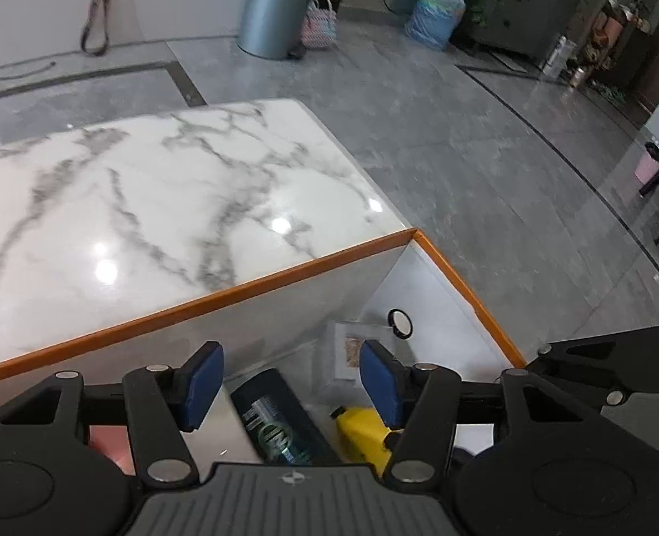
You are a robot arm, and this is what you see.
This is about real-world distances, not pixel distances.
<question>Could you work out the distance between pixel (x=517, y=19) and pixel (x=577, y=196)?</question>
<answer>Looks like 5.1 feet.</answer>
<question>Tell me whether pixel (x=548, y=56) is closer to the camera than pixel (x=417, y=145). Write 1 for yes and 0 for no.</question>
<answer>0</answer>
<question>Tell me: pixel (x=36, y=347) or pixel (x=569, y=124), which is nearer the camera?</question>
<answer>Closer: pixel (x=36, y=347)</answer>
<question>Guess how far pixel (x=577, y=196) is from the lens.</question>
<answer>Close to 5.3 feet.</answer>
<question>Tell me how far it is between pixel (x=417, y=145) and pixel (x=548, y=56).</question>
<answer>About 8.3 feet.</answer>
<question>Work out how far pixel (x=120, y=339) is from pixel (x=36, y=347).</question>
<answer>Roughly 0.5 feet in a straight line.</answer>
